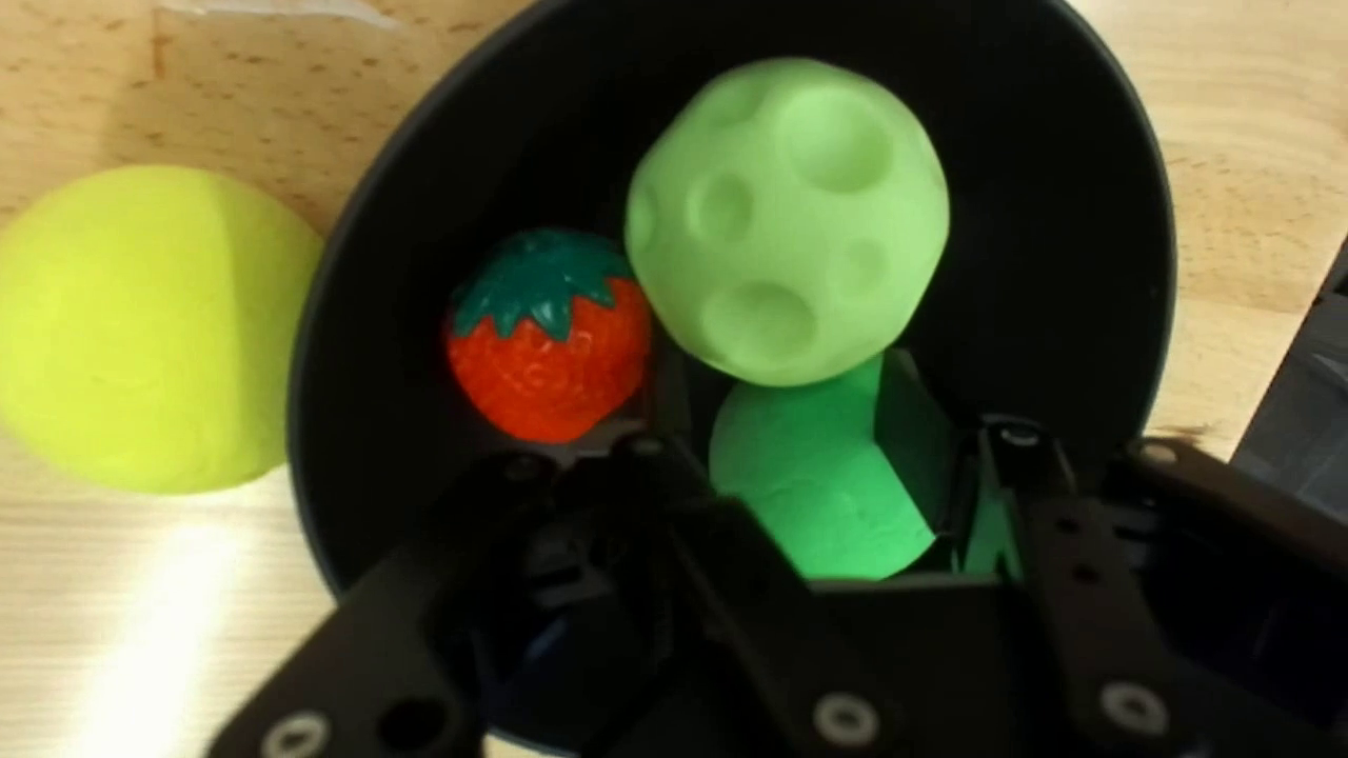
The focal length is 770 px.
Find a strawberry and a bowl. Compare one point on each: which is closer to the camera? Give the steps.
Strawberry: pixel (550, 335), depth ≈ 14.9 cm
Bowl: pixel (1036, 333), depth ≈ 19.5 cm
Compare the depths: 14.9 < 19.5
Closer: strawberry
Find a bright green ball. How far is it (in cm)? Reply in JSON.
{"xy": [788, 203], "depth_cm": 12.9}
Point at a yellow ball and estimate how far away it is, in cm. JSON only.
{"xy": [156, 259], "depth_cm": 12.7}
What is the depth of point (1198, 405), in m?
0.257
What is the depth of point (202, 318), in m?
0.130
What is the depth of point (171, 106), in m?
0.160
